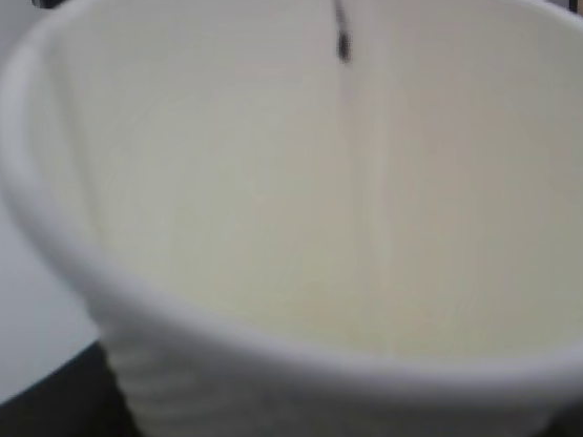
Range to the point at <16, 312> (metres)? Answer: ~0.352 metres
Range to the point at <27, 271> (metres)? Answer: ~0.386 metres
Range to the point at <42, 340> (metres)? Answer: ~0.334 metres
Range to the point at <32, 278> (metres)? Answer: ~0.380 metres
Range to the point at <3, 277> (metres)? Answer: ~0.379 metres
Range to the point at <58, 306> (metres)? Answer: ~0.358 metres
